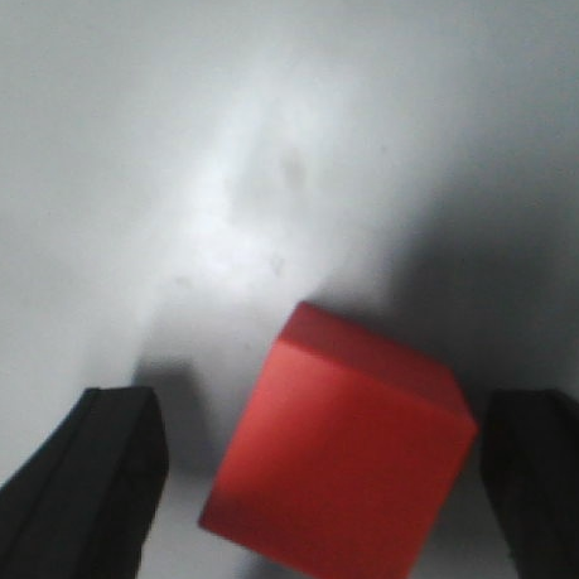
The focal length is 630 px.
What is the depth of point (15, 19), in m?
0.144
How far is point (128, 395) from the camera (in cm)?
11.4
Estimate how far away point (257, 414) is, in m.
0.103
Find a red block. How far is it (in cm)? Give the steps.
Pixel: (353, 439)
Edge pixels: (245, 411), (443, 499)
Size in pixels = sqrt((443 - 245)^2 + (499 - 411)^2) = 217 px
Physical size ≈ 3.5 cm
Depth = focal length * physical size / size in pixels = 630 * 3.5 / 217 = 10.2 cm
